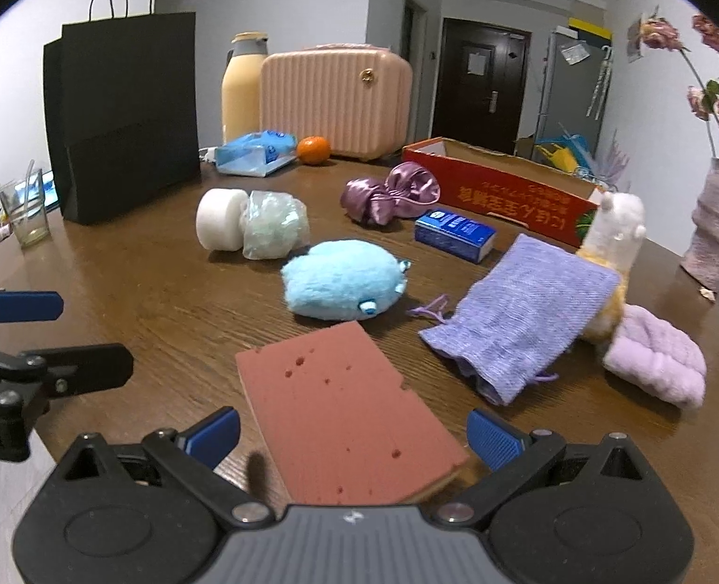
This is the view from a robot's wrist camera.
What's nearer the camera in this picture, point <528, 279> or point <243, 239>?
point <528, 279>
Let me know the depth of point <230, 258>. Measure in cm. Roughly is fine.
32
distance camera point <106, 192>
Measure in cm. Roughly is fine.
42
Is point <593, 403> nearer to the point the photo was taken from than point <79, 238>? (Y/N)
Y
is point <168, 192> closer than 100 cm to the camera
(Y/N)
Y
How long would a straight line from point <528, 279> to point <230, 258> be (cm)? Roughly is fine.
26
